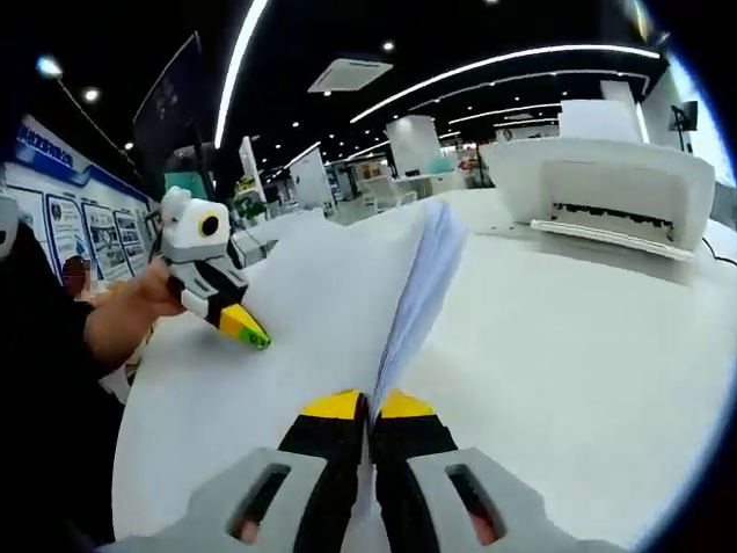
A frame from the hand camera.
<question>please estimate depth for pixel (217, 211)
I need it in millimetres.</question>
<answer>215 mm</answer>
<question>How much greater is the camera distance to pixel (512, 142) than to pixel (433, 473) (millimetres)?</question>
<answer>220 mm</answer>
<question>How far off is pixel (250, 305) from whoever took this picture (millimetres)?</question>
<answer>214 mm</answer>
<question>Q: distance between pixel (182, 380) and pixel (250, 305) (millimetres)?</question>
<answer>122 mm</answer>
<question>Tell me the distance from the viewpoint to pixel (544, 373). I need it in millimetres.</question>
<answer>111 mm</answer>
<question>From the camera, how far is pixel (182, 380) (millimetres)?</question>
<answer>186 mm</answer>
